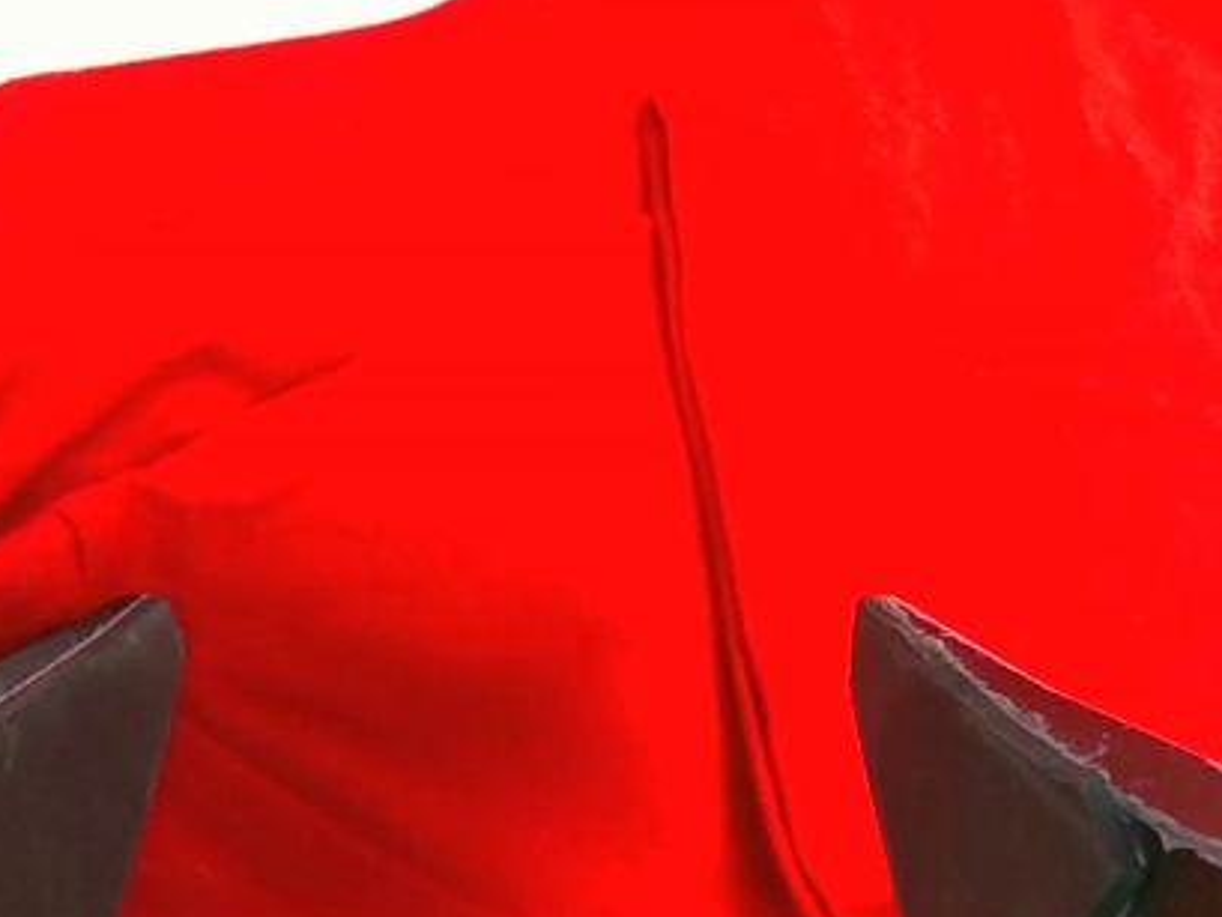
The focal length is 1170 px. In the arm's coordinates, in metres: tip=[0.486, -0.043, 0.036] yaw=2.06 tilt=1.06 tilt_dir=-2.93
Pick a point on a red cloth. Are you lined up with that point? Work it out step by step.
Red cloth: pixel (933, 177)
Spot straight below the gripper: (454, 624)
Error right in the picture ≈ 0.097 m
Error up in the picture ≈ 0.084 m
Picture right, in the arm's axes = (cos(yaw), sin(yaw)) = (cos(2.06), sin(2.06)) = (-0.470, 0.883)
Picture up, in the arm's axes = (-sin(yaw), cos(yaw)) = (-0.883, -0.470)
Move = error right × picture right + error up × picture up = 0.097 × (-0.470, 0.883) + 0.084 × (-0.883, -0.470) = (-0.120, 0.046) m
New position = tip + move = (0.486, -0.043) + (-0.120, 0.046) = (0.366, 0.003) m
Distance to move = √((-0.120)² + 0.046²) = 0.129 m
Lined up (within 0.02 m)? 0.129 ≥ 0.02, so no
